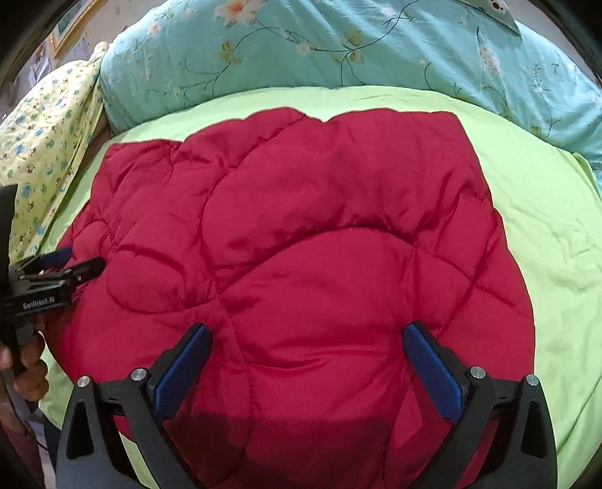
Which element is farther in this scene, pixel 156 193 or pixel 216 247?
pixel 156 193

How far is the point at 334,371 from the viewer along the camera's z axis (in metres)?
0.089

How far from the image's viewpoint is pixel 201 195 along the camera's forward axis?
141 mm

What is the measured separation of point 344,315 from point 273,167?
3.66 inches

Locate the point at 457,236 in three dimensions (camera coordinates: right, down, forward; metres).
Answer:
(0.084, -0.011, 0.107)

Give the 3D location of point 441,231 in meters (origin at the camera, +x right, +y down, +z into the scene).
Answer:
(0.076, -0.015, 0.112)

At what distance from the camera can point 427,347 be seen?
0.262ft

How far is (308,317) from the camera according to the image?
97 millimetres

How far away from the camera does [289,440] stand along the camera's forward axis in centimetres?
7.7

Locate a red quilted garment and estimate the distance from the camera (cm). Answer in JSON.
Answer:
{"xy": [320, 211], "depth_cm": 11.2}

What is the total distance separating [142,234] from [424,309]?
173 mm

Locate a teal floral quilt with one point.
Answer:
[339,49]

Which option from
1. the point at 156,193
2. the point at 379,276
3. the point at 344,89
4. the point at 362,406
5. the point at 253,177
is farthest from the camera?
the point at 344,89

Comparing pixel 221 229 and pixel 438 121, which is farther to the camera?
pixel 438 121

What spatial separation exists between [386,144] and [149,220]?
16.3cm

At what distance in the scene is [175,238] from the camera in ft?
0.397

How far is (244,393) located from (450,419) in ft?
0.280

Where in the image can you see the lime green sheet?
(546, 226)

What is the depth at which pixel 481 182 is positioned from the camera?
12.1 centimetres

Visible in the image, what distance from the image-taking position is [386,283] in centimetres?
10.4
